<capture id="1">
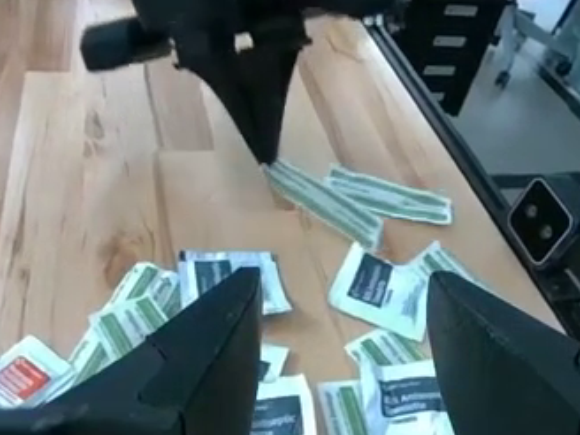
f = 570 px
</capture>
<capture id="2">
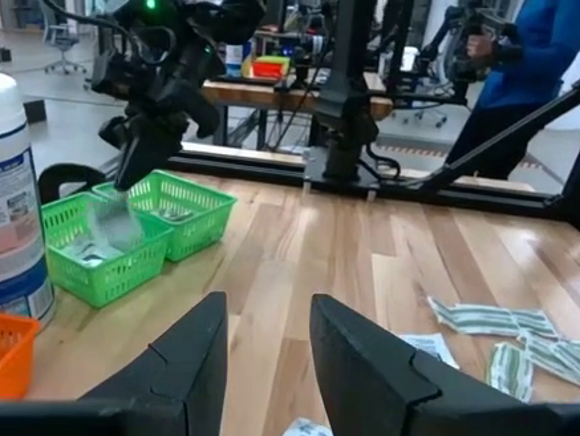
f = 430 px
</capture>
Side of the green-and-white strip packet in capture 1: right.
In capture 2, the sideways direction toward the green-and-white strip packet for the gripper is right.
